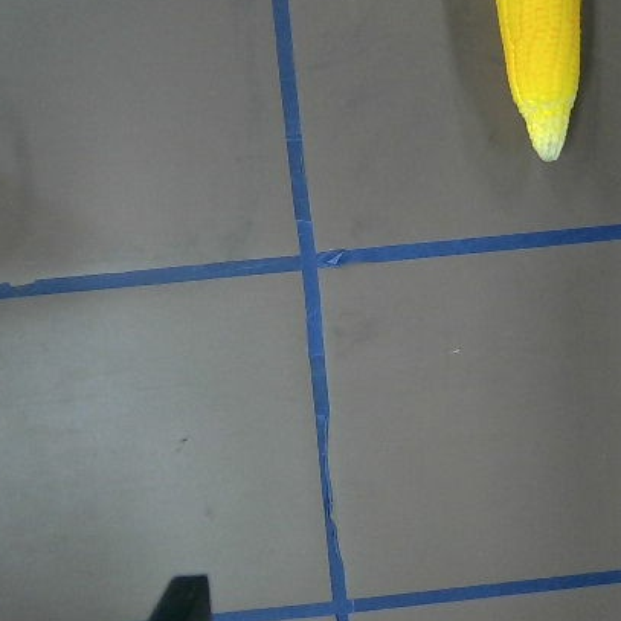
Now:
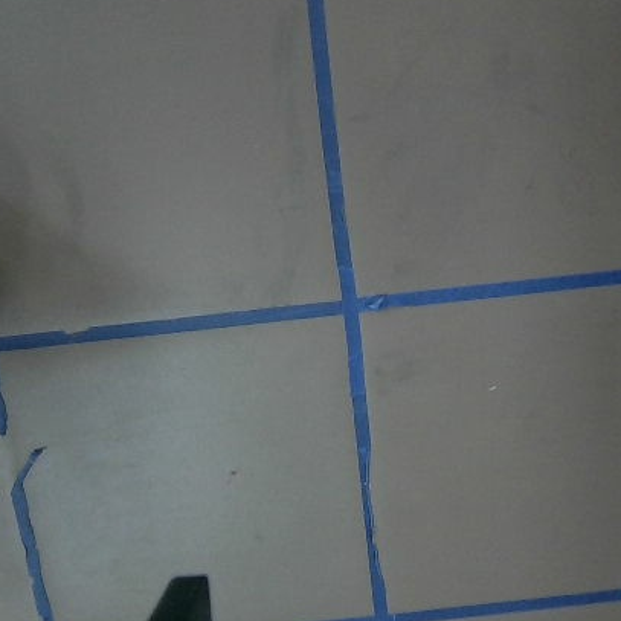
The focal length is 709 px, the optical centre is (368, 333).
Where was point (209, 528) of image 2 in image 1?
[157, 501]
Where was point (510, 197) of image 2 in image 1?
[471, 151]
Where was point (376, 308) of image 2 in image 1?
[334, 264]
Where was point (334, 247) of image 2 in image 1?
[292, 200]
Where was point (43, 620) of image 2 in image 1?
out of view
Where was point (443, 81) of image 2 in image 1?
[403, 32]
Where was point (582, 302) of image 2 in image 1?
[546, 261]
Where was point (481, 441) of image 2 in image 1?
[444, 408]
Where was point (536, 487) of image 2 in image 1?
[502, 458]
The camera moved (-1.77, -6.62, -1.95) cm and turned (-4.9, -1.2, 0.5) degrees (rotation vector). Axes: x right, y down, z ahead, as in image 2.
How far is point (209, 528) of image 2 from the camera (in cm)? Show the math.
In image 1: (157, 501)
Lens distortion: small
With the camera's turn undone = (157, 501) rotated by (4.9, 1.2, -0.5) degrees = (178, 439)
Parallax in y = 439 - 528 = -89 px
Pixels from centre = 439 - 333 = 106 px
Depth = (focal length × move down - pixels from centre × move ahead) / parallax = (709 × (-6.62) - 106 × (-1.95)) / (-89) = (-4693.58 - (-206.7)) / (-89) = -4486.88 / (-89) = 50.4 cm
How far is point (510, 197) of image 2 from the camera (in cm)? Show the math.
In image 1: (471, 151)
Lens distortion: small
With the camera's turn undone = (471, 151) rotated by (4.9, 1.2, -0.5) degrees = (487, 83)
Parallax in y = 83 - 197 = -114 px
Pixels from centre = 83 - 333 = -250 px
Depth = (focal length × move down - pixels from centre × move ahead) / parallax = (709 × (-6.62) - (-250) × (-1.95)) / (-114) = (-4693.58 - 487.5) / (-114) = -5181.08 / (-114) = 45.4 cm
